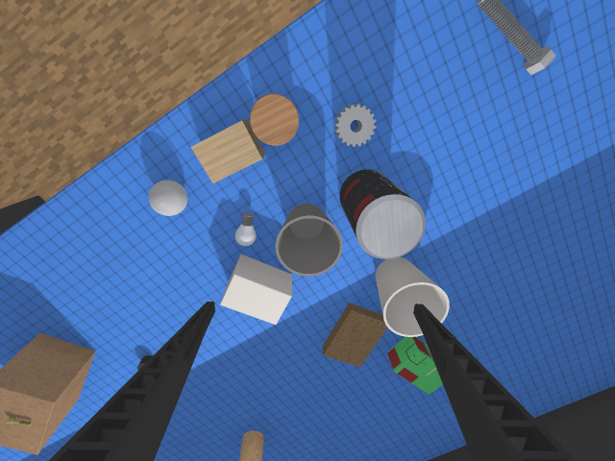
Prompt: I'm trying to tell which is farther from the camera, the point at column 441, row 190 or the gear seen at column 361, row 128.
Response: point at column 441, row 190

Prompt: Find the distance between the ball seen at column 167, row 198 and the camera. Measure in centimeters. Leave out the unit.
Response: 34.5

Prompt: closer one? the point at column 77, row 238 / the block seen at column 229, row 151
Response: block seen at column 229, row 151

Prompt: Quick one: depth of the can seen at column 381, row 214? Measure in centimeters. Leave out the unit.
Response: 27.7

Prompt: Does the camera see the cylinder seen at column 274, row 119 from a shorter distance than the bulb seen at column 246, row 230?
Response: yes

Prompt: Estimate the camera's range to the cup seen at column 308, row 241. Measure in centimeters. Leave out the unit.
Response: 40.6

